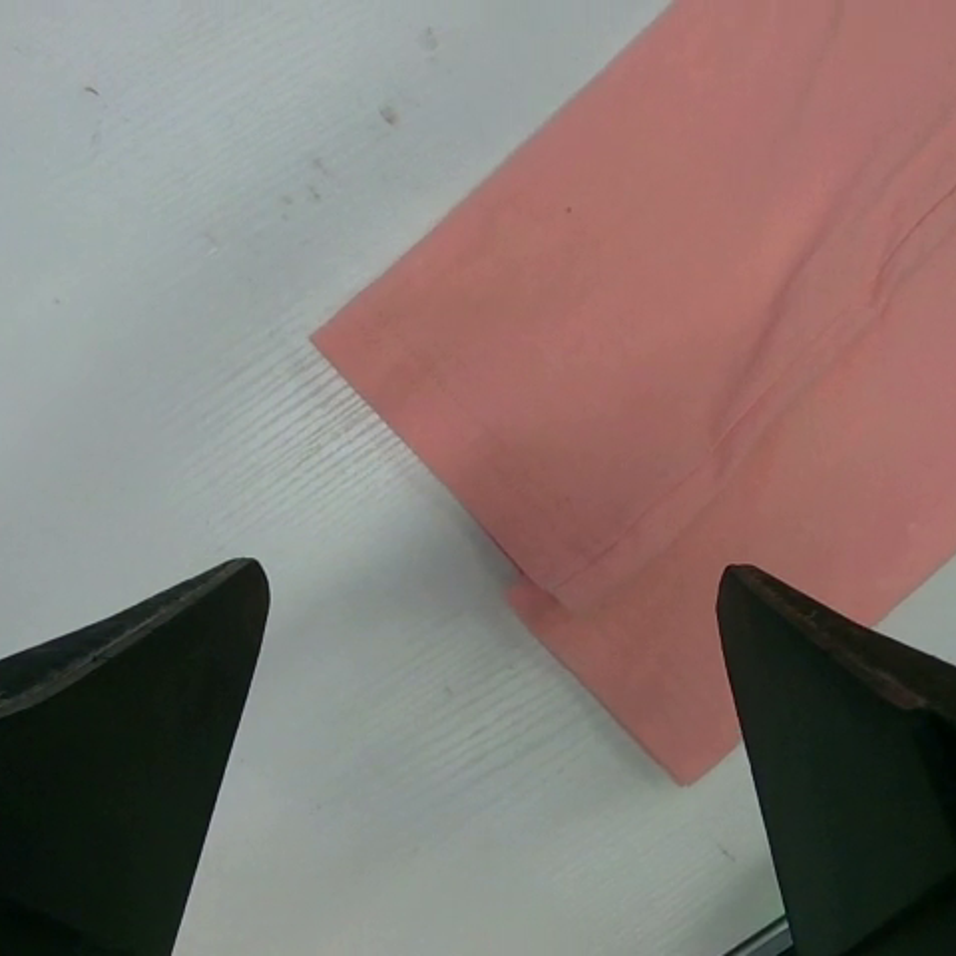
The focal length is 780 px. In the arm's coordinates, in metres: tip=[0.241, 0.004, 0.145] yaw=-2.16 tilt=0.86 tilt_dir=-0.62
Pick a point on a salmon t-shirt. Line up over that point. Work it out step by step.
Salmon t-shirt: at (817, 277)
Spot straight below the gripper: (490, 530)
Offset right in the image ≈ 0.115 m
Offset up in the image ≈ 0.090 m
Image right, in the arm's axes = (cos(yaw), sin(yaw)) = (cos(-2.16), sin(-2.16)) = (-0.556, -0.831)
Image up, in the arm's axes = (-sin(yaw), cos(yaw)) = (0.831, -0.556)
Move = offset right * image right + offset up * image up = 0.115 * (-0.556, -0.831) + 0.090 * (0.831, -0.556) = (0.011, -0.146) m
New position = tip + move = (0.241, 0.004) + (0.011, -0.146) = (0.252, -0.142) m
Length of the move = sqrt(0.011^2 + (-0.146)^2) = 0.146 m
Lined up before moving (within 0.02 m)? 0.146 >= 0.02, so no
